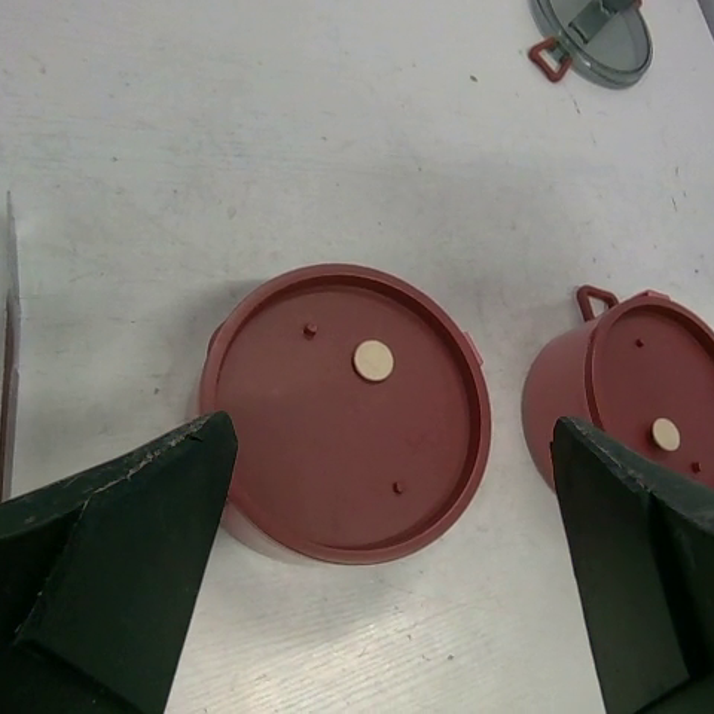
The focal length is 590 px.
Question: How far to go forward till I'm level with the red disc lid at x=348, y=383? Measure in cm.
Answer: 9.2

Question: Hey, is the hand aimed at the red disc lid at x=348, y=383 to within about 4.5 centimetres? Reply YES or NO.
Answer: NO

